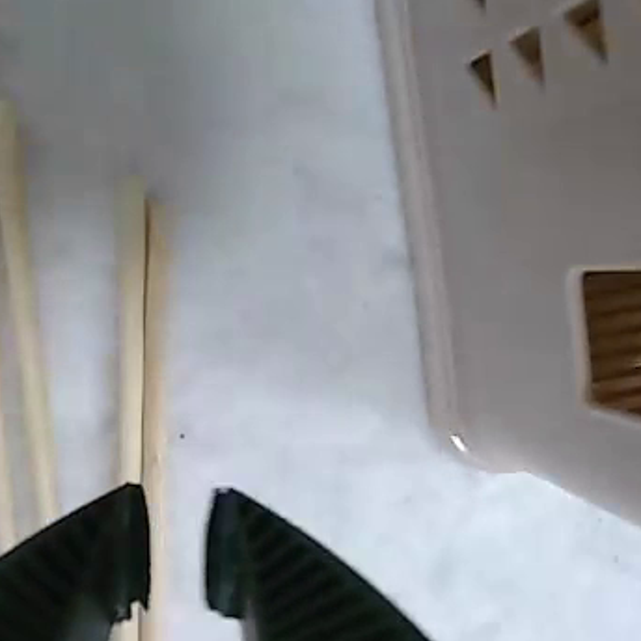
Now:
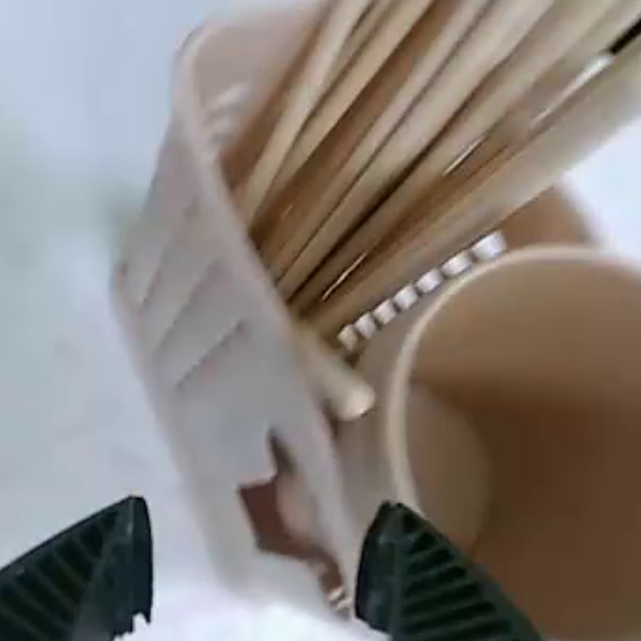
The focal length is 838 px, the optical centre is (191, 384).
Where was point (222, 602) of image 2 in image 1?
[420, 458]
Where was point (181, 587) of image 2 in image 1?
[364, 422]
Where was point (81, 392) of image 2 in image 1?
[272, 65]
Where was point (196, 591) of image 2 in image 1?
[385, 433]
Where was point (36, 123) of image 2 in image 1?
out of view
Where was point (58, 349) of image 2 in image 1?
out of view
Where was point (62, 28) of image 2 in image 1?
out of view
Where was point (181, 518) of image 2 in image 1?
[388, 316]
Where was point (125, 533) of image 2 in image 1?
on the gripper
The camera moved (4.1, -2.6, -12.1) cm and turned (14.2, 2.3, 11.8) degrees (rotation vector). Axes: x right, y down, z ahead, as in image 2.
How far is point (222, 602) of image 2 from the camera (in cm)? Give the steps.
In image 1: (420, 458)
Lens distortion: small
Without the rotation = (420, 458) rotated by (-14.2, -2.3, -11.8) degrees = (427, 625)
Disparity in x = 427 - 222 = 205 px
Pixels from centre = 427 - 191 = 236 px
Depth = (focal length · move right - pixels from centre · move ahead) / disparity = (838 · 4.1 - 236 · (-12.1)) / 205 = (3435.8 - (-2855.6)) / 205 = 6291.4 / 205 = 30.7 cm
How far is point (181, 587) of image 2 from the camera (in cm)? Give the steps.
In image 1: (364, 422)
Lens distortion: small
Without the rotation = (364, 422) rotated by (-14.2, -2.3, -11.8) degrees = (361, 600)
Disparity in x = 361 - 181 = 180 px
Pixels from centre = 361 - 191 = 170 px
Depth = (focal length · move right - pixels from centre · move ahead) / disparity = (838 · 4.1 - 170 · (-12.1)) / 180 = (3435.8 - (-2057)) / 180 = 5492.8 / 180 = 30.5 cm
